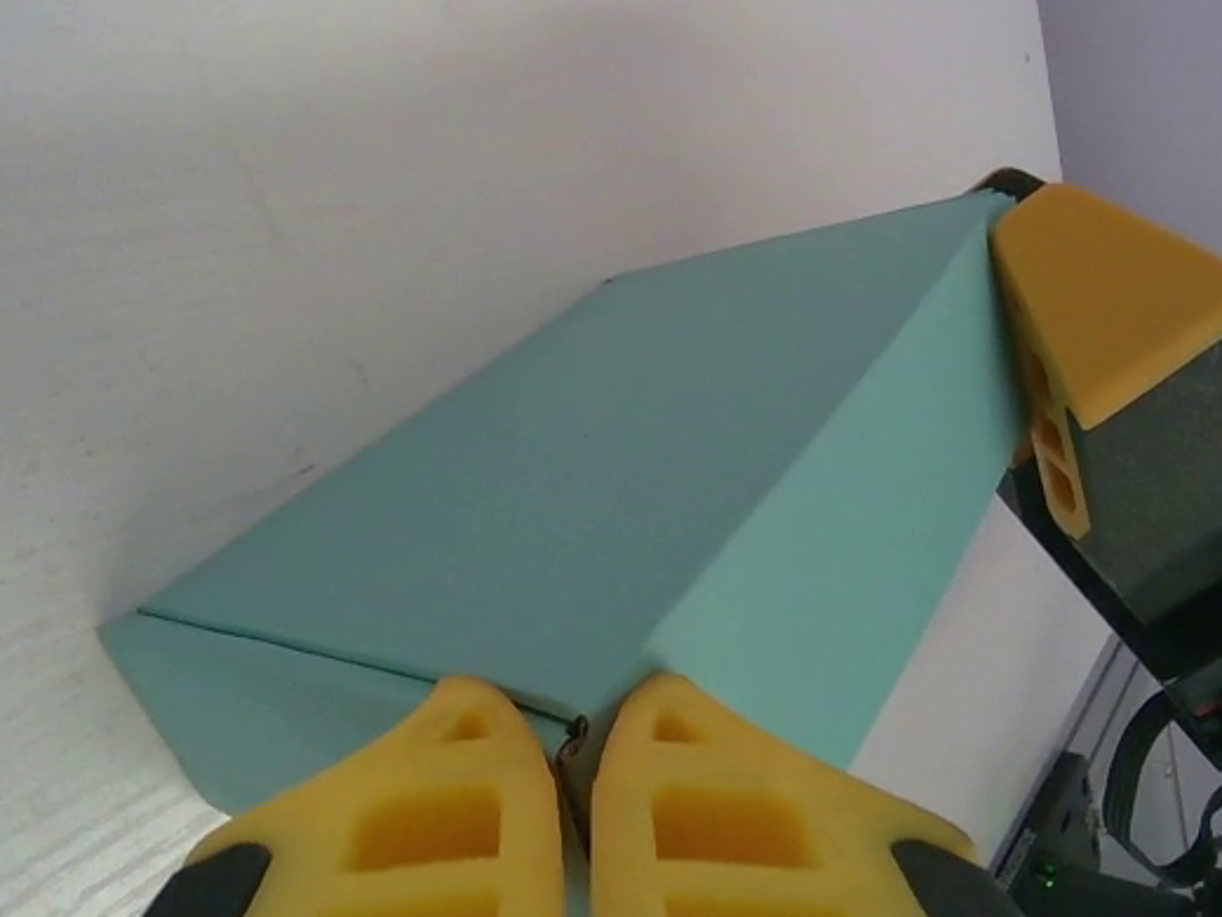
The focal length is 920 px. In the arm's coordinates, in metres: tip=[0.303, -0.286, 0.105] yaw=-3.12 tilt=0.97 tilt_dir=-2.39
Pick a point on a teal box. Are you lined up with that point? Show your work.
Teal box: pixel (724, 476)
Going straight down, the gripper lands at: (193, 642)
Error right in the picture ~ 0.027 m
Error up in the picture ~ 0.026 m
Picture right, in the arm's axes = (cos(yaw), sin(yaw)) = (cos(-3.12), sin(-3.12)) = (-1.000, -0.022)
Picture up, in the arm's axes = (-sin(yaw), cos(yaw)) = (0.022, -1.000)
Move = error right * picture right + error up * picture up = 0.027 * (-1.000, -0.022) + 0.026 * (0.022, -1.000) = (-0.026, -0.027) m
Target = tip + move = (0.303, -0.286) + (-0.026, -0.027) = (0.277, -0.313) m
Length of the move = sqrt((-0.026)**2 + (-0.027)**2) = 0.037 m
Lined up (within 0.02 m)? 0.037 >= 0.02, so no
